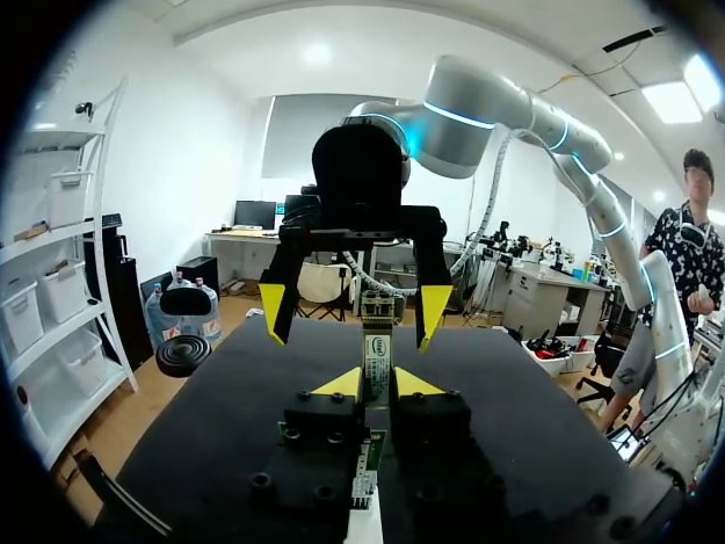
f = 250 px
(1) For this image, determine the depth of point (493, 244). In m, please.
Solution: about 2.142 m
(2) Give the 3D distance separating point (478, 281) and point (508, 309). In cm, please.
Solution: about 73.1 cm
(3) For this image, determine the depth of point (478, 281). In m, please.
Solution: about 2.504 m
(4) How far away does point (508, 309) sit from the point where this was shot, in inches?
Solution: about 71.1 in
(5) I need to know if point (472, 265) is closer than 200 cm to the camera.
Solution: no
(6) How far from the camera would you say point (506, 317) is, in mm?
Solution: about 1817 mm
